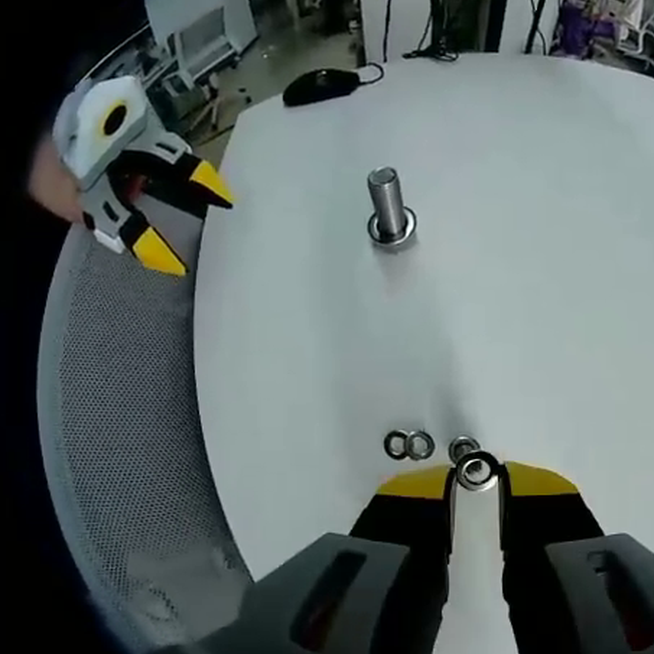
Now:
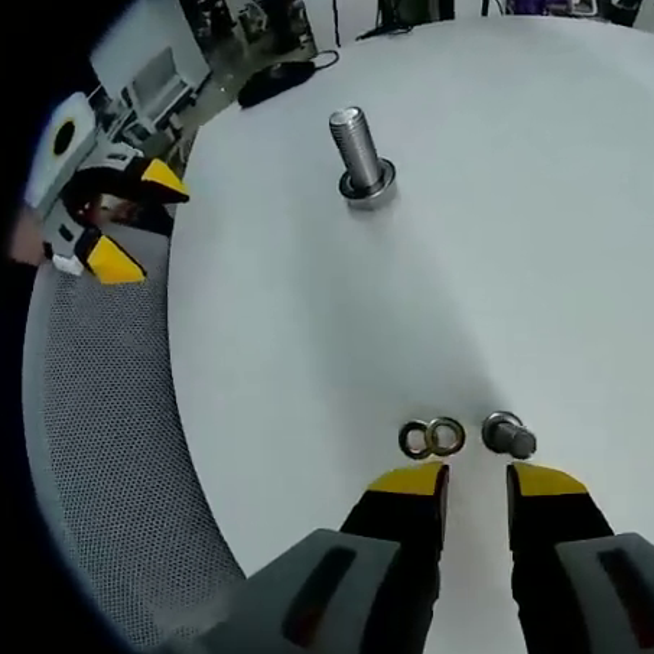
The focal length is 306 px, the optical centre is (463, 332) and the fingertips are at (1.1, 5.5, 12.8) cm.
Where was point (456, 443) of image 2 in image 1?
[427, 452]
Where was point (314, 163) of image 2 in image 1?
[346, 190]
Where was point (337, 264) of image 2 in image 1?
[356, 294]
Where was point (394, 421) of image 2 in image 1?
[381, 428]
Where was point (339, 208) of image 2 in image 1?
[364, 242]
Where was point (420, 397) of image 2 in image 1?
[406, 413]
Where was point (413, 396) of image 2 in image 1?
[400, 412]
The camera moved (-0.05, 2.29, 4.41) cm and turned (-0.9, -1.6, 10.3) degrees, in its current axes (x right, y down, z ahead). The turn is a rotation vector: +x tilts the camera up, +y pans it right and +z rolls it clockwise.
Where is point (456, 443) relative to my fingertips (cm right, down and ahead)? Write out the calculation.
Same point in image 1: (427, 452)
Lens distortion: small
Without the rotation = (427, 452) rotated by (0.9, 1.6, -10.3) degrees = (457, 450)
Parallax in y = 450 - 443 = 7 px, too small to triangulate
Depth by eye: about 14.0 cm
Right of the camera: about -0.3 cm
Down from the camera: about 5.3 cm
Offset = (right, down, depth) - fingertips = (-0.3, 5.3, 14.0) - (1.1, 5.5, 12.8) = (-1.4, -0.2, 1.2) cm
Between the fingers? maybe
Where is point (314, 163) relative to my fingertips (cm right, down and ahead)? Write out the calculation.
Same point in image 1: (346, 190)
Lens distortion: too large to triangulate
Depth by eye: about 19.4 cm
Right of the camera: about -11.9 cm
Down from the camera: about -13.4 cm
Offset = (right, down, depth) - fingertips = (-11.9, -13.4, 19.4) - (1.1, 5.5, 12.8) = (-13.0, -18.9, 6.6) cm
Between the fingers? no
